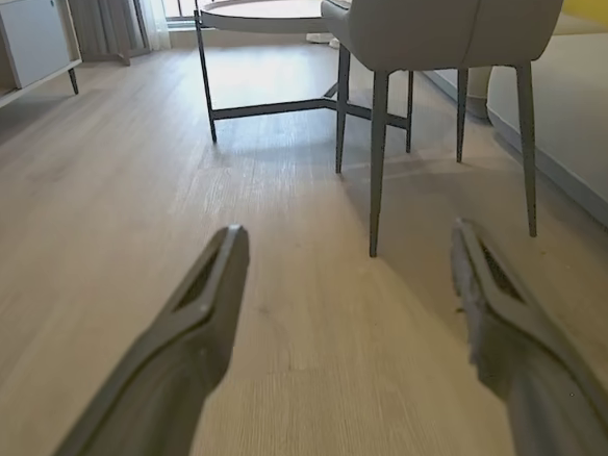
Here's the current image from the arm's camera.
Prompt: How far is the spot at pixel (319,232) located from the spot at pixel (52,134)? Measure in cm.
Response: Around 145.1 cm, point to point.

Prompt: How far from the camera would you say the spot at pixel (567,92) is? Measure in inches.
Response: Somewhere near 46.4 in.

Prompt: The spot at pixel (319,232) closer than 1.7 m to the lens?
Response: Yes.

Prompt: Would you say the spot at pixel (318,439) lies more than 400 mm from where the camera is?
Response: Yes.

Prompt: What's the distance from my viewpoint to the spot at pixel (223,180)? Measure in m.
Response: 1.611 m or so.

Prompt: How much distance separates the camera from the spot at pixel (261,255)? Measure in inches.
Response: Approximately 47.9 in.

